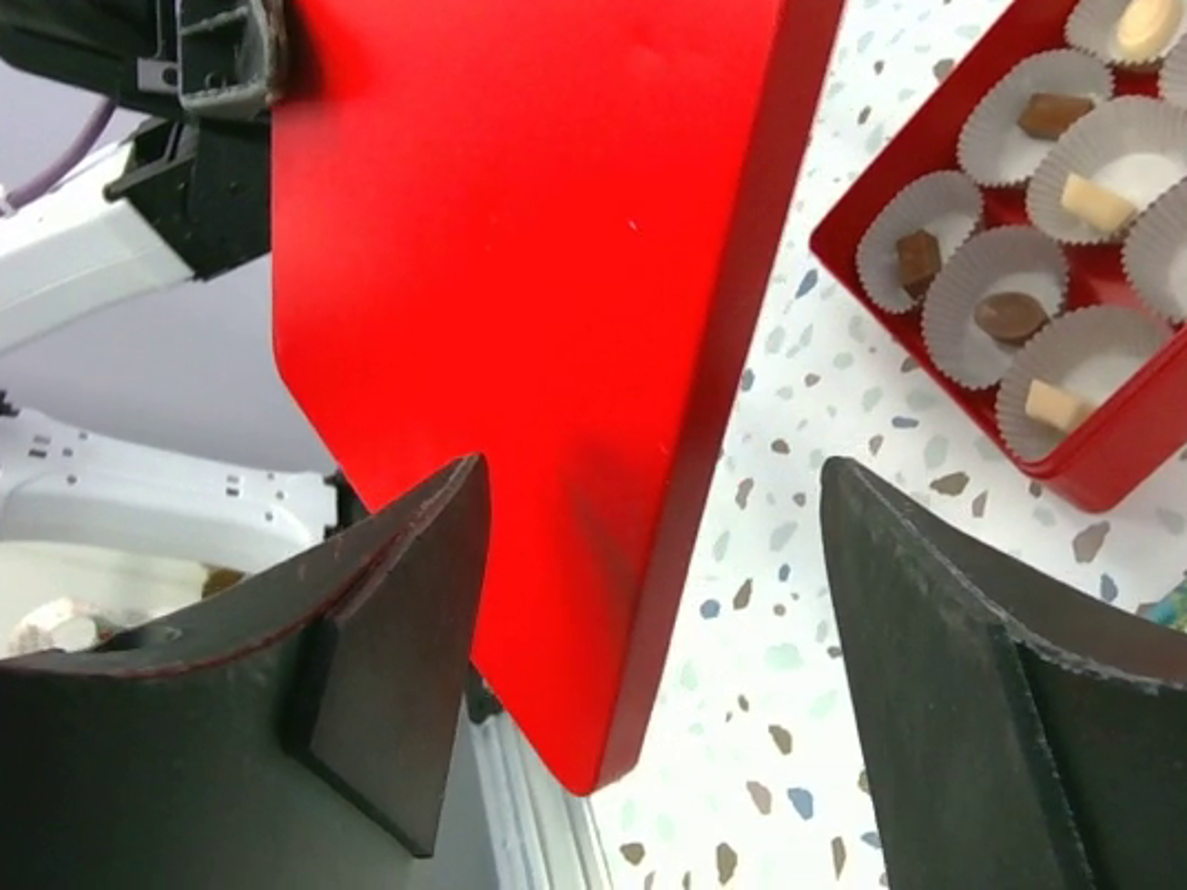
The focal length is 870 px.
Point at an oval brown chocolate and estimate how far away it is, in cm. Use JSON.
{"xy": [1010, 315], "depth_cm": 42.7}
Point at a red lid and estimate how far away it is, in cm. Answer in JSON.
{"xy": [568, 32], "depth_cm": 14.4}
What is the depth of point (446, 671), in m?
0.117
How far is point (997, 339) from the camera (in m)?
0.430
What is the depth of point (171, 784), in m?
0.056
